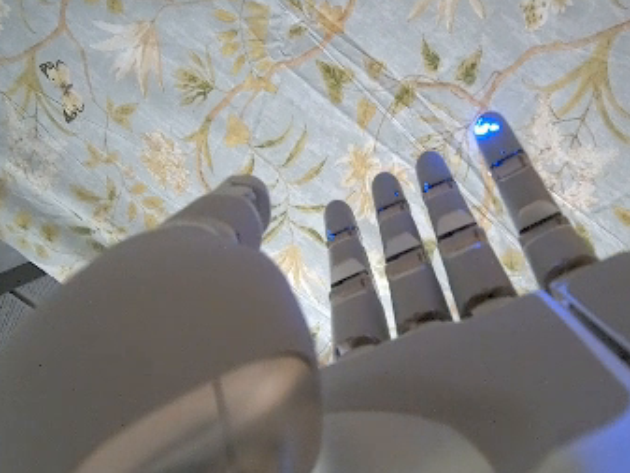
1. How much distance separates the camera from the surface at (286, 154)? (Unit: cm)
60.9
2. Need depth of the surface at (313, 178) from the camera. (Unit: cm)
60.5
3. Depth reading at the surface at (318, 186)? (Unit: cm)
60.5
